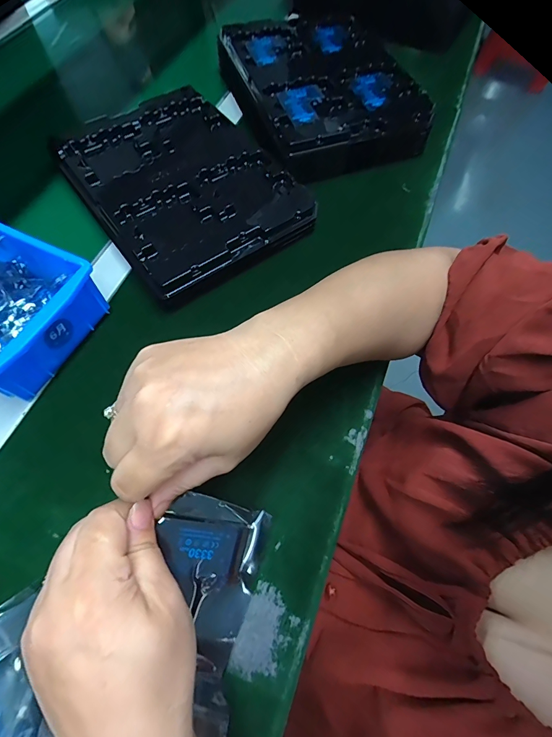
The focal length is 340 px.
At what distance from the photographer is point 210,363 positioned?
17.4 cm

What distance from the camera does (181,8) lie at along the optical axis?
2.947 feet

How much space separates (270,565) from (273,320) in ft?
0.63

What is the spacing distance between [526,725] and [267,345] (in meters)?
0.22

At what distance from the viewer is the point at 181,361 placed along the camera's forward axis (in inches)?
6.75

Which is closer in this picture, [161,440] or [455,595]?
[161,440]

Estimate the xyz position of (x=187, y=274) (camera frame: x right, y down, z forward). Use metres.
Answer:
(-0.089, -0.094, 0.349)

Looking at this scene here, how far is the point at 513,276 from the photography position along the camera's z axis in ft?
0.81

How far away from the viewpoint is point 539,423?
216 millimetres

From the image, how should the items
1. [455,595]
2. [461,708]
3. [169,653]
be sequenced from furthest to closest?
[455,595] > [461,708] > [169,653]

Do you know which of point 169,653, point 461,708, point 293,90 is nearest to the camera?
point 169,653

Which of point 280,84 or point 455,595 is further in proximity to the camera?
point 280,84

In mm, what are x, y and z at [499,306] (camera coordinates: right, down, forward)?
(158, -43, 244)

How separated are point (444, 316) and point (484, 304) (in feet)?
0.10

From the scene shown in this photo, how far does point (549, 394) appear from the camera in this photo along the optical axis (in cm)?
21.9

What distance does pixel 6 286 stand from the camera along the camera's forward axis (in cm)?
35.7

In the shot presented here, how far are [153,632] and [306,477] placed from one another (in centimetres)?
16.9

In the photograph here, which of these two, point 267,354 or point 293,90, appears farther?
point 293,90

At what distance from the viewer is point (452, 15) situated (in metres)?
0.56

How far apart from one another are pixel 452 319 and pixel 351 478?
0.507ft

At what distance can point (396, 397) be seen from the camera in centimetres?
60.5

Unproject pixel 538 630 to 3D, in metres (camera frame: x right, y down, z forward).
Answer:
(0.152, 0.151, 0.195)
